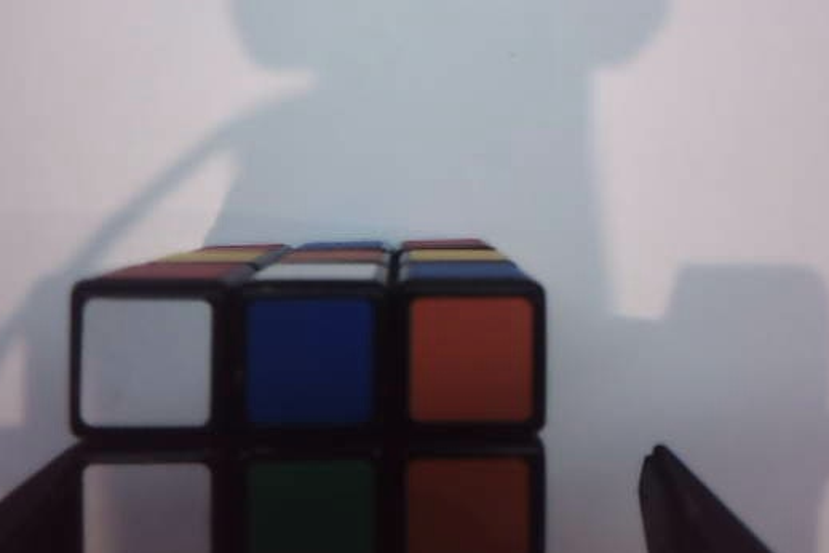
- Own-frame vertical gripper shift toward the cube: up
